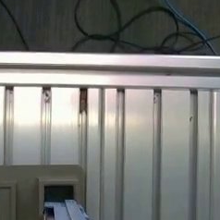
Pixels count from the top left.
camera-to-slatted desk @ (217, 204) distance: 41.2 centimetres
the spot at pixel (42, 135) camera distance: 38.9 centimetres
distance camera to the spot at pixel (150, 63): 41.7 centimetres
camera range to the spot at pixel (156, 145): 41.2 centimetres
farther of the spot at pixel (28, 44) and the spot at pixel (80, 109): the spot at pixel (28, 44)
